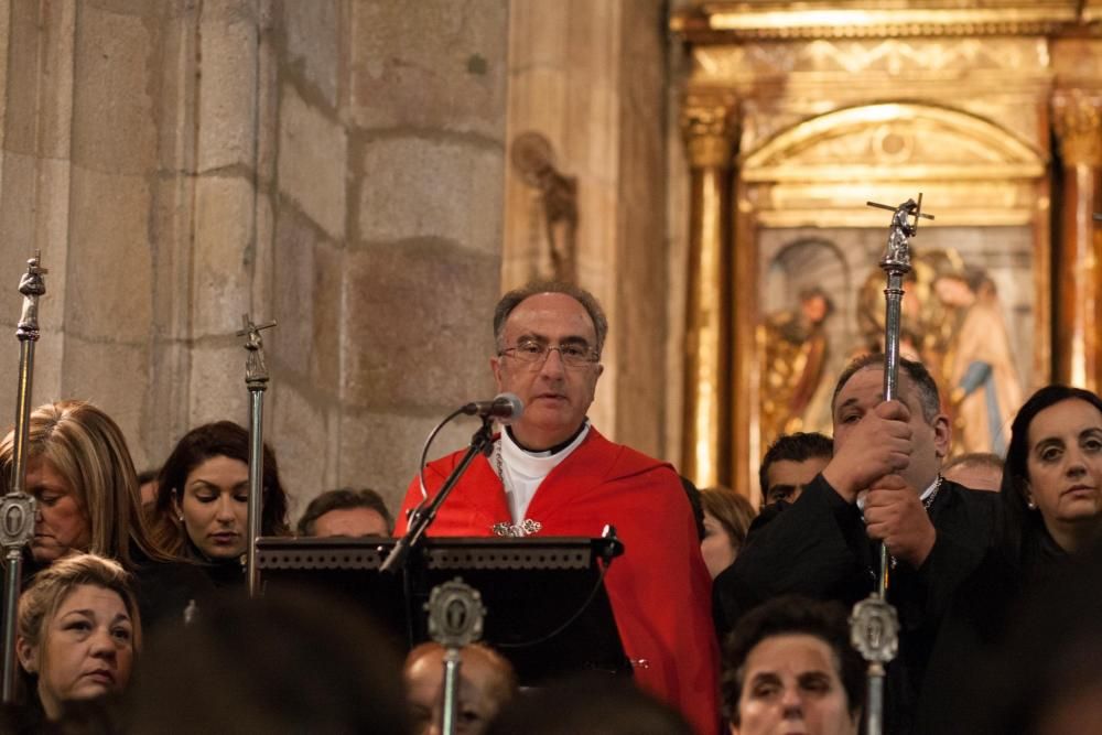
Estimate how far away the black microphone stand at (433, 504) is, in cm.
939.8
